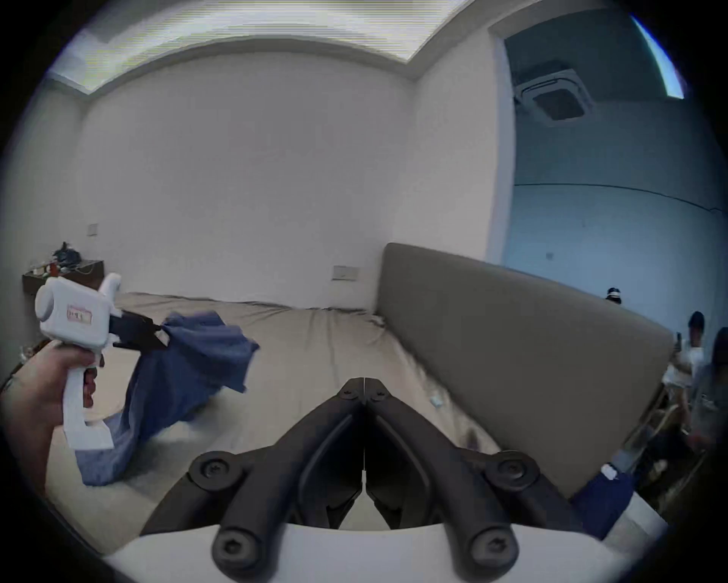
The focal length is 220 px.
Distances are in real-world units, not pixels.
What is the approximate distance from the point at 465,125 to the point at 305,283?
4.250ft

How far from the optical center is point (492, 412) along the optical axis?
50.9 cm

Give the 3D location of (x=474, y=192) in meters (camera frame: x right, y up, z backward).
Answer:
(0.448, 0.402, -0.737)

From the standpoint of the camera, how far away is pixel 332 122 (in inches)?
43.80

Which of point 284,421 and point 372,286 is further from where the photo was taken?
point 372,286

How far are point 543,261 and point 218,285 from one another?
5555 millimetres

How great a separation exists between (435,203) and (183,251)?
5.098 feet

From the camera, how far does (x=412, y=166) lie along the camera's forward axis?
4.025 ft

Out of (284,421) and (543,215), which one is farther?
(543,215)

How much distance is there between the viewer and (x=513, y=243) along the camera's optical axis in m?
4.46

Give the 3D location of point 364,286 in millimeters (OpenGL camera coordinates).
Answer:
(5, 40, -1512)

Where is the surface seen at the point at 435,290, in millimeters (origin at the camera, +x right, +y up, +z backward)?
(299, 7, -870)

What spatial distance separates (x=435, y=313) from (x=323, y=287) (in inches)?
31.93

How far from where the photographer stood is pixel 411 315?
1037 millimetres

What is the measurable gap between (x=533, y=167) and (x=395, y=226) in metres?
4.68

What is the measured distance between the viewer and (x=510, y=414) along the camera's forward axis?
0.45m

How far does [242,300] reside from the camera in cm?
128.7

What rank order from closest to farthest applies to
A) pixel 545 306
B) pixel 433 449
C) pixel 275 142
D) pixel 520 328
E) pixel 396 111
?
pixel 433 449
pixel 545 306
pixel 520 328
pixel 275 142
pixel 396 111

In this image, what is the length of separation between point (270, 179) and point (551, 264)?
5.20 m

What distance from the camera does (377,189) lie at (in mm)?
1335

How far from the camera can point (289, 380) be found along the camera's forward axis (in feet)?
2.29

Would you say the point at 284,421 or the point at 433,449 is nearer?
the point at 433,449

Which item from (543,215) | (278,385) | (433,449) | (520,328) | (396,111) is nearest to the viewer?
(433,449)
